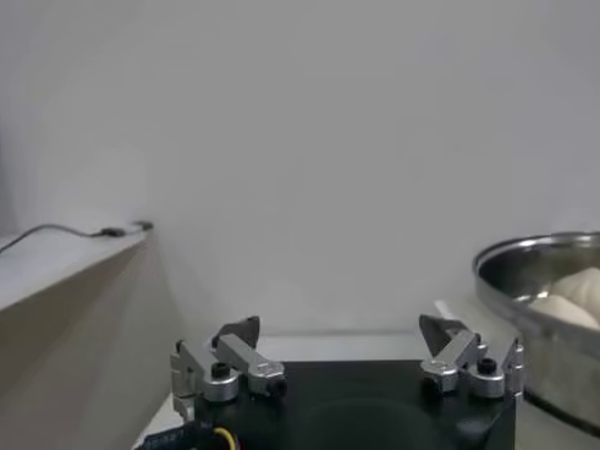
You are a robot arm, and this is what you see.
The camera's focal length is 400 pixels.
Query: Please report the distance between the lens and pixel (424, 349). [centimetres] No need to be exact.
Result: 64
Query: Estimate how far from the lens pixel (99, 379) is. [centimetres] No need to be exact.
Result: 80
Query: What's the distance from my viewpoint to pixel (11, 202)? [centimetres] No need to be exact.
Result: 75
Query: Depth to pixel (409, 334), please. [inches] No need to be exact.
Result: 27
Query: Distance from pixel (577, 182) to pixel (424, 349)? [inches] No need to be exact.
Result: 14
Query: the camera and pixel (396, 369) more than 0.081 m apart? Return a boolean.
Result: true
